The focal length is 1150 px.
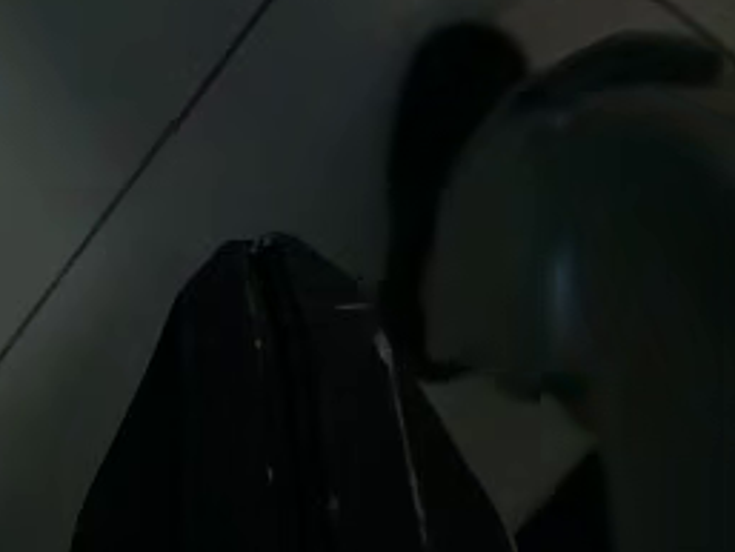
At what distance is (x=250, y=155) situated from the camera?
0.654m

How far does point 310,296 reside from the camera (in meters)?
0.092

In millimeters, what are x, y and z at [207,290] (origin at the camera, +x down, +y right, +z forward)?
(1, -13, 92)

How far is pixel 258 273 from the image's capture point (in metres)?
0.094

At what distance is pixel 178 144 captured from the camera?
64.7 cm

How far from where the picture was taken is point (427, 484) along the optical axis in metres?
0.081

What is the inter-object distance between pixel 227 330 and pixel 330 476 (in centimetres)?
1.5

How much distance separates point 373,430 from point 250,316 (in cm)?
1.3

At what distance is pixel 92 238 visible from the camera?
0.659m

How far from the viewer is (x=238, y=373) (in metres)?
0.083

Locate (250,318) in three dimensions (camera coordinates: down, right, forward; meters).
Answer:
(0.003, -0.009, 0.088)

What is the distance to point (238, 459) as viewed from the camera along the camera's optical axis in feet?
0.255

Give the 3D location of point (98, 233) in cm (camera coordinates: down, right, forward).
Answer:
(-2.4, -15.6, 65.8)

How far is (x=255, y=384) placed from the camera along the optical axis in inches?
3.25
